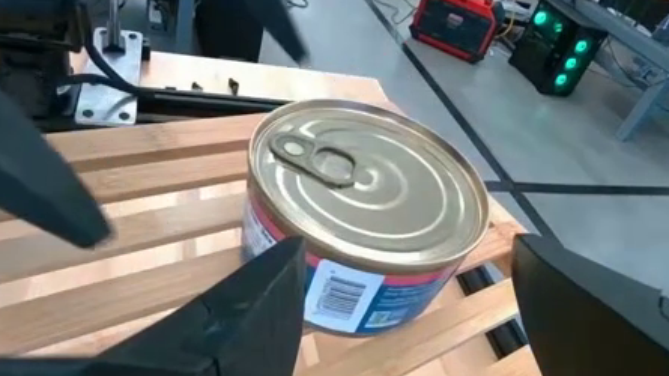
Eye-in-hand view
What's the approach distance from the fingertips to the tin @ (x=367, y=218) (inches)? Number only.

1.6

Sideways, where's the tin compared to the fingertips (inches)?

left by 0.3

